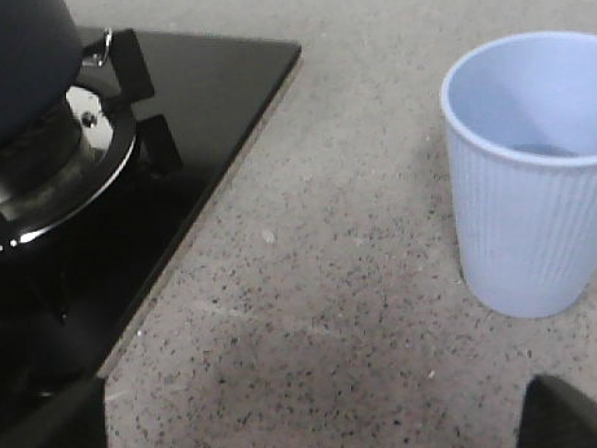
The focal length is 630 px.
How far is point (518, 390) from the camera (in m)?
0.27
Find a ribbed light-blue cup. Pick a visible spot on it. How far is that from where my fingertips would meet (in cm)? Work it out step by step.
Where the fingertips would meet: pixel (324, 424), depth ~ 11.7 cm
Ribbed light-blue cup: pixel (558, 117), depth ~ 27.7 cm
Ahead = object depth - fingertip depth = 27.7 - 11.7 = 16.0 cm
Right of the fingertips ~ 10.3 cm
Down from the fingertips ~ -9.0 cm
Distance = sqrt(ahead**2 + right**2 + down**2) = sqrt(16.0**2 + 10.3**2 + (-9.0)**2) = 21.0 cm
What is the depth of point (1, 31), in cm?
29.8
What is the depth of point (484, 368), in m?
0.28
